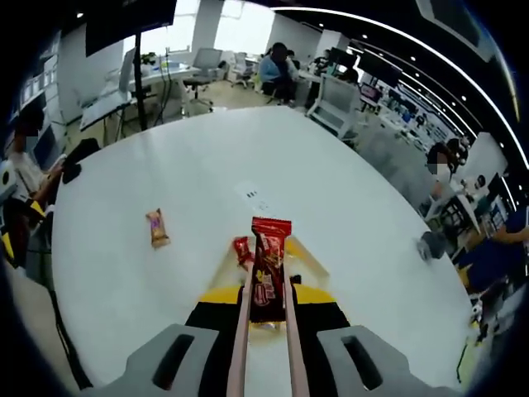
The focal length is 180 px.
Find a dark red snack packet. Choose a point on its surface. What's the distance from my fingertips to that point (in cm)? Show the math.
Where the fingertips would meet: pixel (281, 276), depth ~ 12.8 cm
Dark red snack packet: pixel (270, 231), depth ~ 15.8 cm
Forward = object depth - fingertip depth = 15.8 - 12.8 = 3.0 cm
Right of the fingertips ~ -0.8 cm
Down from the fingertips ~ -3.0 cm
Distance = sqrt(forward**2 + right**2 + down**2) = sqrt(3.0**2 + (-0.8)**2 + (-3.0)**2) = 4.3 cm
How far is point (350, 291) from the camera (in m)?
0.31
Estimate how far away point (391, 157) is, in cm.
70.5
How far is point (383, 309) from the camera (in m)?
0.29
